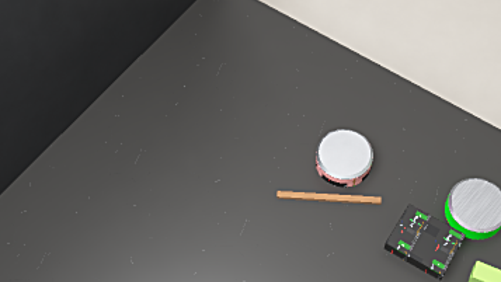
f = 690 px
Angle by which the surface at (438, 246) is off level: 0 degrees
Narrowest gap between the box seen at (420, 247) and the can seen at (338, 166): 77 mm
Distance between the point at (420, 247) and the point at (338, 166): 164 mm
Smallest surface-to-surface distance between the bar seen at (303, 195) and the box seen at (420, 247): 37 mm
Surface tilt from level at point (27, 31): 90 degrees
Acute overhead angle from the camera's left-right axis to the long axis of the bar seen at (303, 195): 6 degrees
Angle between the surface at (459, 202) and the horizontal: 1 degree
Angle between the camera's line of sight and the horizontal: 60 degrees
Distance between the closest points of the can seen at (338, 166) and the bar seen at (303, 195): 13 mm
